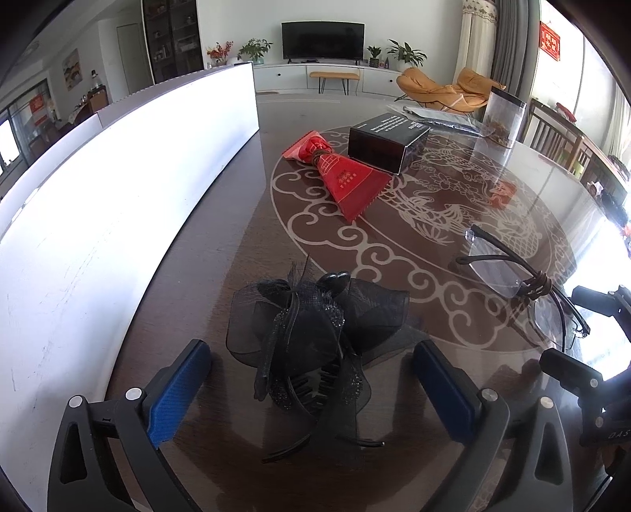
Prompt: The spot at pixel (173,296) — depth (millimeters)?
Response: 136 millimeters.

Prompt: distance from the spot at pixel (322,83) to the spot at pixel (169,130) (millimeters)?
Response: 2669 millimeters.

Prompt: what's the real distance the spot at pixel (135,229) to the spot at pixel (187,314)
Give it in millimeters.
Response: 63 millimeters.

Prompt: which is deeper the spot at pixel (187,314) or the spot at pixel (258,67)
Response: The spot at pixel (258,67).

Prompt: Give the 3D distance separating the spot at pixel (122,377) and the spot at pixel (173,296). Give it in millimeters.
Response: 64 millimeters.

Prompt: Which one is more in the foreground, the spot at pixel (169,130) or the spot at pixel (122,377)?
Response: The spot at pixel (122,377).

